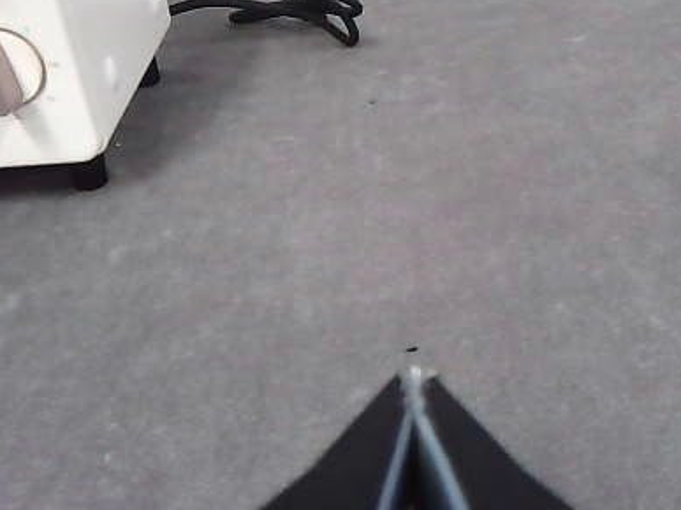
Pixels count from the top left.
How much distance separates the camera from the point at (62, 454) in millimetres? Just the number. 288
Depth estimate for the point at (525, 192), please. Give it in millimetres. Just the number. 404
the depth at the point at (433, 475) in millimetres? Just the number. 101
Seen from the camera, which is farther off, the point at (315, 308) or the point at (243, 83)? point at (243, 83)
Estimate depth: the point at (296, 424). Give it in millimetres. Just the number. 288
